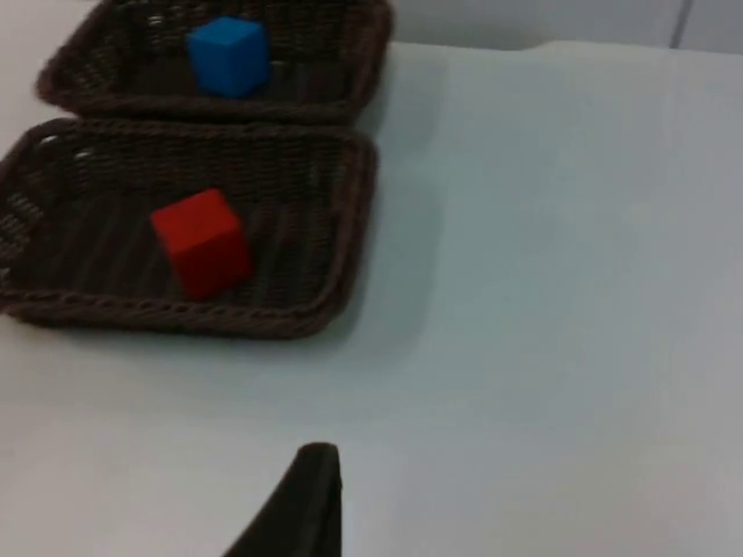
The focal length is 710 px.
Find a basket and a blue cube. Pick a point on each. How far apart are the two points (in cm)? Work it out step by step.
Basket: at (122, 66), depth ≈ 69.5 cm
Blue cube: at (228, 49), depth ≈ 62.4 cm
Offset across the image ≈ 11.7 cm
Depth offset = 69.5 − 62.4 = 7.1 cm
Straight-line distance = √(offset across the image² + depth offset²) = √(11.7² + 7.1²) = 13.7 cm
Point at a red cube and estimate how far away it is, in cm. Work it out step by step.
Pixel: (200, 231)
Edges: (184, 199), (227, 288)
Apparent span = √((227 − 184)² + (288 − 199)²) = 99 px
True span ≈ 6.9 cm
Depth = focal length × true span ÷ apparent span = 710 × 6.9 ÷ 99 = 49.5 cm
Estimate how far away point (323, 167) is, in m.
0.553
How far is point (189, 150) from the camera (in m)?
0.564
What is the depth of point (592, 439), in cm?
43.0
